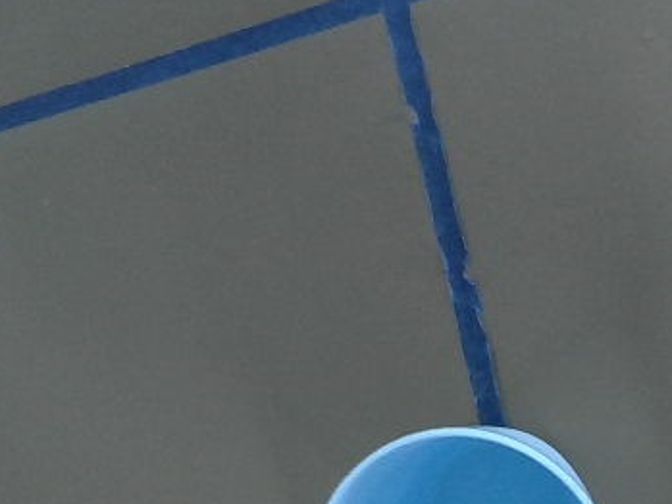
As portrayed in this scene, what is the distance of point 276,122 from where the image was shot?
12.79 inches

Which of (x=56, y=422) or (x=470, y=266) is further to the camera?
(x=56, y=422)

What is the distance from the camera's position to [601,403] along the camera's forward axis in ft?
0.94

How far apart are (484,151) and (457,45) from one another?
3.9 centimetres

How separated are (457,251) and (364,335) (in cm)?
4.4

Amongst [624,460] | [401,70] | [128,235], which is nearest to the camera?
[624,460]

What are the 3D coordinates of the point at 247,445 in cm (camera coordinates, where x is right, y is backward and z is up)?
(-3.1, -32.2, -6.9)

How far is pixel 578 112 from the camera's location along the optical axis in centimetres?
29.4

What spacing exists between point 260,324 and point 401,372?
0.05 metres

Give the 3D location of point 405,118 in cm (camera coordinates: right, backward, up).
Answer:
(2.4, -31.1, 4.7)

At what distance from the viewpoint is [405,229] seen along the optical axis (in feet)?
1.01

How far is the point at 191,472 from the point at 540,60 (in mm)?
191

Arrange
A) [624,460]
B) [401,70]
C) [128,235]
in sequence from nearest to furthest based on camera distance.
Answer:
1. [624,460]
2. [401,70]
3. [128,235]

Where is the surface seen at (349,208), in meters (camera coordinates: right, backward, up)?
(0.005, -0.315, 0.015)

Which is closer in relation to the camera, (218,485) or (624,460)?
(624,460)

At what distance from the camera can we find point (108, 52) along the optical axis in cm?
34.7

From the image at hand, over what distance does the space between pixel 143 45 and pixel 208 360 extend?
12.1 centimetres

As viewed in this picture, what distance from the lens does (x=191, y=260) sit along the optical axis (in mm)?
332

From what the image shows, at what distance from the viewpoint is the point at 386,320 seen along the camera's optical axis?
1.015 feet

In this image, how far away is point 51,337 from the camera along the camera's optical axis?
347 millimetres

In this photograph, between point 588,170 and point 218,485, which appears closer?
point 588,170

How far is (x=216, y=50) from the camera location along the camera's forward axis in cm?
33.3

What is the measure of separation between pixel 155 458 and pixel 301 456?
56mm
